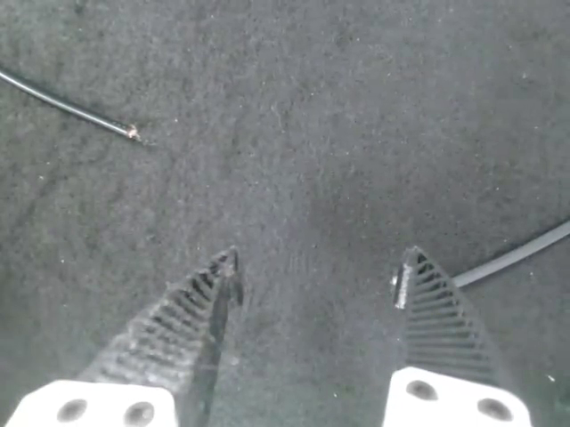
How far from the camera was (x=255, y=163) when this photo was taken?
0.535 ft

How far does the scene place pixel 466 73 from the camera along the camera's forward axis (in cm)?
15.8

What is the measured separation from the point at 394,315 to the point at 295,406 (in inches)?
2.16

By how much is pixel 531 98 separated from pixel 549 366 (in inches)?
4.16

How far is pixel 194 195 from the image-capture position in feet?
0.541

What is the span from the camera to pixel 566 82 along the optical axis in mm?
157

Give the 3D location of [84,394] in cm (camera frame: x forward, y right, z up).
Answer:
(7.5, -3.6, -3.4)

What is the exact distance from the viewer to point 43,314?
6.69 inches

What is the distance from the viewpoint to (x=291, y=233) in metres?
0.163

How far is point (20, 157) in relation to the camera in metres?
0.169

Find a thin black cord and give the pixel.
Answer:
(67, 107)

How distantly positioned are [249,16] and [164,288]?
0.115 meters

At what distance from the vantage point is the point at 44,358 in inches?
6.71

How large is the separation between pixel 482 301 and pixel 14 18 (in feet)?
0.731

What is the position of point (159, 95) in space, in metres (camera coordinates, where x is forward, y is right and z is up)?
(0.165, -0.049, 0.046)
